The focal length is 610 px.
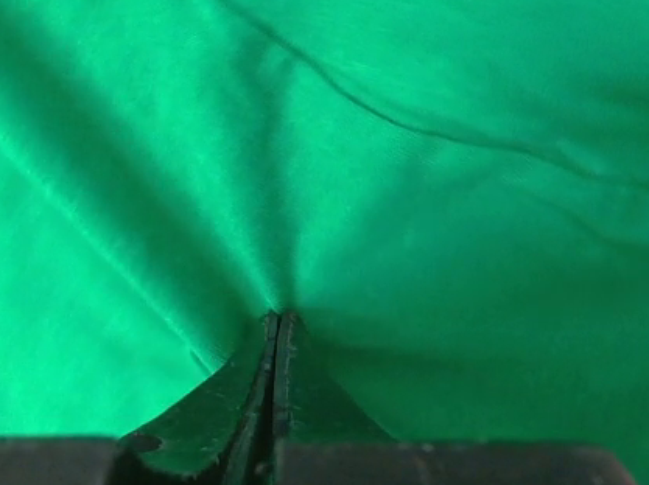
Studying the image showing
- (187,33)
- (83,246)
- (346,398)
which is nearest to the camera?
(346,398)

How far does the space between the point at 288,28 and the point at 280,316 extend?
0.063m

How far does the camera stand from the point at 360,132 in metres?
0.126

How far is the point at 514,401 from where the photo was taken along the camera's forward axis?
5.79 inches

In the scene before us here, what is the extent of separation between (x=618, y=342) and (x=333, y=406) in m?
0.082

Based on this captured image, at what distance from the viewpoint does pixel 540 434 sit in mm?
150

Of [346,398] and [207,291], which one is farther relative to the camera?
[207,291]

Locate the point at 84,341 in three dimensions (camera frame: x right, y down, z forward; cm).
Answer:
(-6.2, 2.5, 15.5)

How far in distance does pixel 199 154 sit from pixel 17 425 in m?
0.101

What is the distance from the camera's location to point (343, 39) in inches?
4.75

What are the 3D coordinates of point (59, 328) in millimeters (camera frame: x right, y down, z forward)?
(-68, 22, 154)

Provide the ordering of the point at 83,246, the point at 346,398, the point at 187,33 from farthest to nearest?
the point at 83,246, the point at 187,33, the point at 346,398

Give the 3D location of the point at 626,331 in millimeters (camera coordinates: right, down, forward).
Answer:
(68, 20, 139)

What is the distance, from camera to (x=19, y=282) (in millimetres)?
150

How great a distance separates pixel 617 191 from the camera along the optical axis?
128 millimetres

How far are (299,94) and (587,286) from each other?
2.96 inches

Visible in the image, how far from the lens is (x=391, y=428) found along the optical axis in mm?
155

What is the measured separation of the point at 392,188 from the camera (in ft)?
0.426

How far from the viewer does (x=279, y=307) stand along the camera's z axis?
143mm

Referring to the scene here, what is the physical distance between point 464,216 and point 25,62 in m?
0.098

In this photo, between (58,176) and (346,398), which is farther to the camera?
(58,176)
